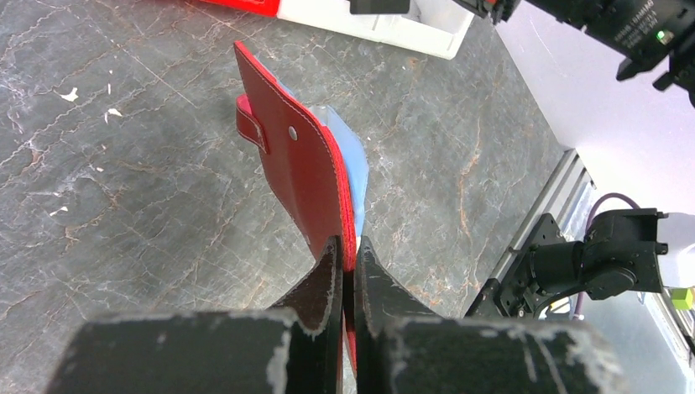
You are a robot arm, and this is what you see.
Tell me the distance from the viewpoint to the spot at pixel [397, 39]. The z-distance from the camera to the spot at pixel [397, 39] is 393 mm.
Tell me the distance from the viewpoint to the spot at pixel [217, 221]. The z-distance from the camera to the spot at pixel [217, 221] is 271 mm.
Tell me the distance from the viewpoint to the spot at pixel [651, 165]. The z-distance from the camera to the spot at pixel [651, 165] is 595 mm.
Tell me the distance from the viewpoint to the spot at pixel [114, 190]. The z-distance from the camera to the spot at pixel [114, 190] is 239 mm.
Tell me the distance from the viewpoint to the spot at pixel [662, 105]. The z-distance from the camera to the spot at pixel [662, 105] is 543 mm.
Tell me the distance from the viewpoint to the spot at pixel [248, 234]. The z-distance from the camera to the spot at pixel [248, 234] is 281 mm.
